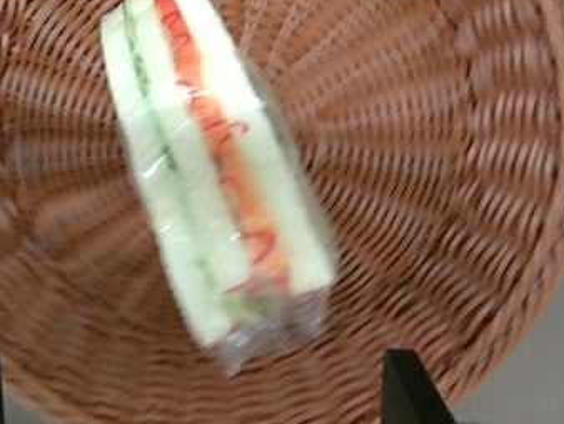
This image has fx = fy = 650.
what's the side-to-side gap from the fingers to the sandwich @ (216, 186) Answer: 3 mm to the right
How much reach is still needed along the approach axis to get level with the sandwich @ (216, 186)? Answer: 57 mm
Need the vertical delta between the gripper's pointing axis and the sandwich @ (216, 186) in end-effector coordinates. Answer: 32 mm up
